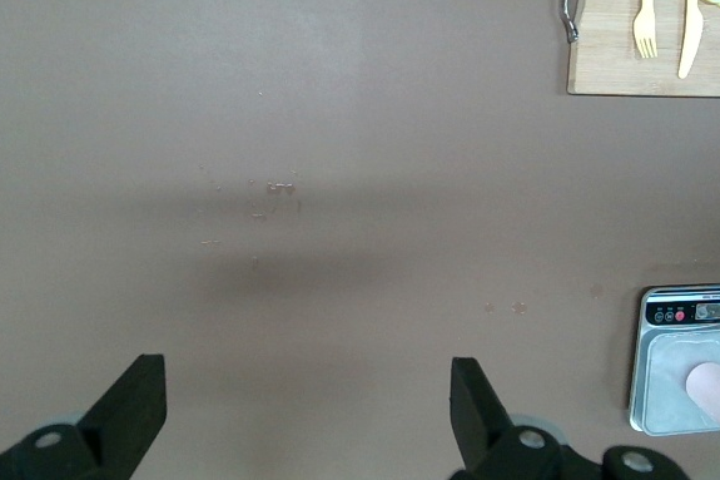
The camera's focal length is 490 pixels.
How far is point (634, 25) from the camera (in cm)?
56.4
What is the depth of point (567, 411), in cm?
65.4
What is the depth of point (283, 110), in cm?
54.7
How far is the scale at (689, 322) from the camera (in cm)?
65.7
